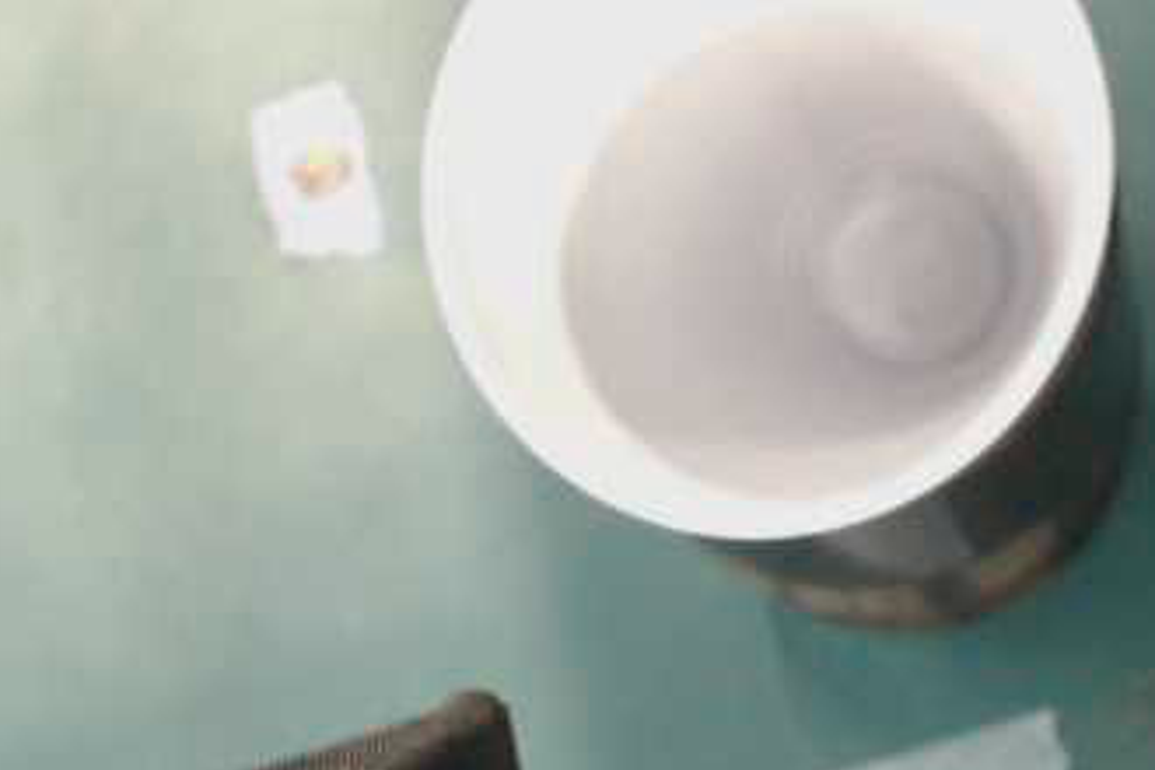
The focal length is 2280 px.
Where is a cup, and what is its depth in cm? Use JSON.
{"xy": [768, 183], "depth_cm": 31.3}
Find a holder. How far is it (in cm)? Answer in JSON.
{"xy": [981, 533], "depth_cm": 28.3}
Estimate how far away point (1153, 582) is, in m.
0.325
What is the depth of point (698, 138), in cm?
29.7
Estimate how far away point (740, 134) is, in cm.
30.2
